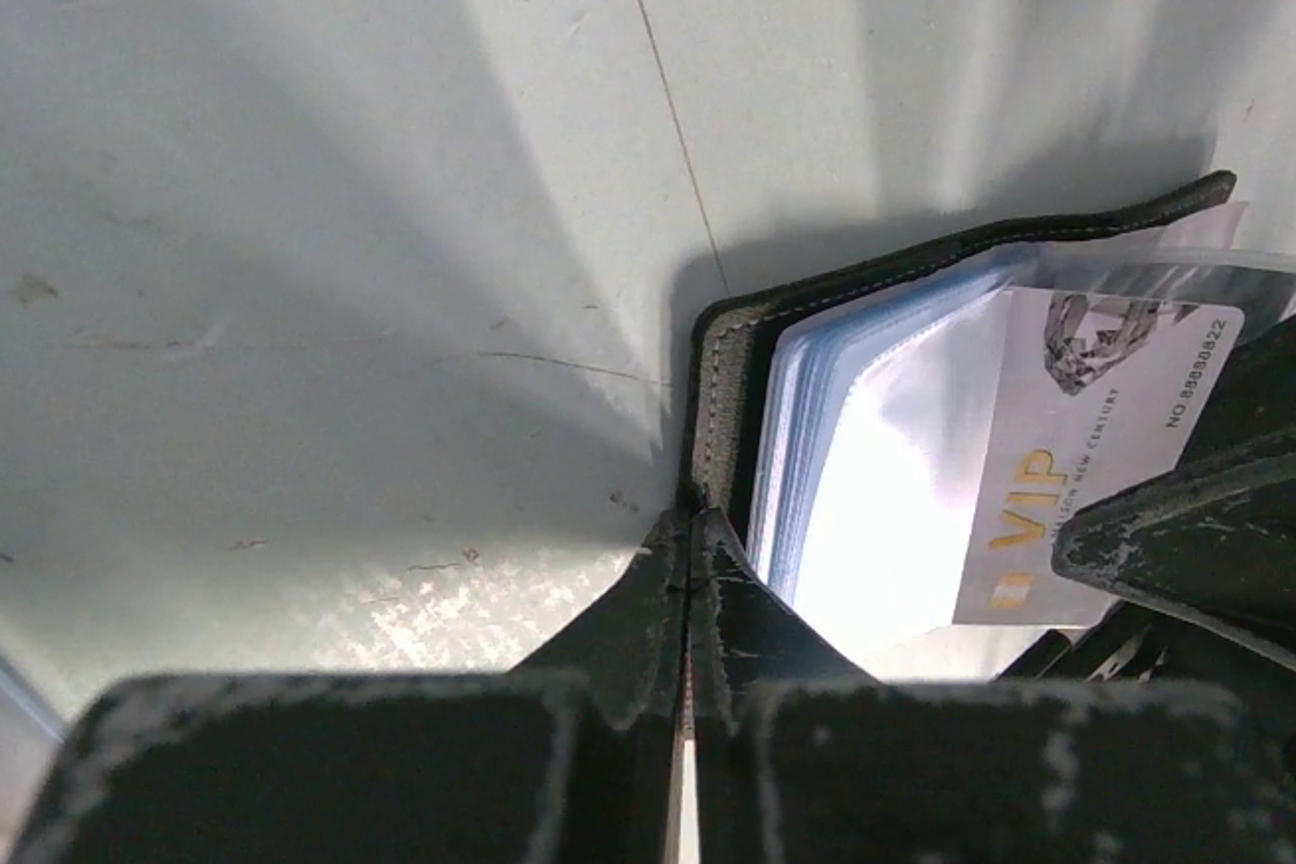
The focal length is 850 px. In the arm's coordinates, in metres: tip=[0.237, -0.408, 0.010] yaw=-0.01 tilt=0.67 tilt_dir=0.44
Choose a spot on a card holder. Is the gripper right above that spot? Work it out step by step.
Card holder: at (742, 323)
Spot straight below the gripper: (679, 517)
Offset right in the image ≈ 0.010 m
Offset up in the image ≈ 0.038 m
Image right, in the arm's axes = (cos(yaw), sin(yaw)) = (cos(-0.01), sin(-0.01)) = (1.000, -0.010)
Image up, in the arm's axes = (-sin(yaw), cos(yaw)) = (0.010, 1.000)
Move = offset right × image right + offset up × image up = 0.010 × (1.000, -0.010) + 0.038 × (0.010, 1.000) = (0.010, 0.038) m
New position = tip + move = (0.237, -0.408) + (0.010, 0.038) = (0.247, -0.370) m
Length of the move = √(0.010² + 0.038²) = 0.039 m
Lined up (within 0.02 m)? 0.039 ≥ 0.02, so no
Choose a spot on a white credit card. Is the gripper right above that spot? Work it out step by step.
White credit card: at (1114, 358)
Spot straight below the gripper: (679, 517)
Offset right in the image ≈ 0.086 m
Offset up in the image ≈ 0.016 m
Image right, in the arm's axes = (cos(yaw), sin(yaw)) = (cos(-0.01), sin(-0.01)) = (1.000, -0.010)
Image up, in the arm's axes = (-sin(yaw), cos(yaw)) = (0.010, 1.000)
Move = offset right × image right + offset up × image up = 0.086 × (1.000, -0.010) + 0.016 × (0.010, 1.000) = (0.086, 0.015) m
New position = tip + move = (0.237, -0.408) + (0.086, 0.015) = (0.323, -0.393) m
Length of the move = √(0.086² + 0.015²) = 0.087 m
Lined up (within 0.02 m)? 0.087 ≥ 0.02, so no
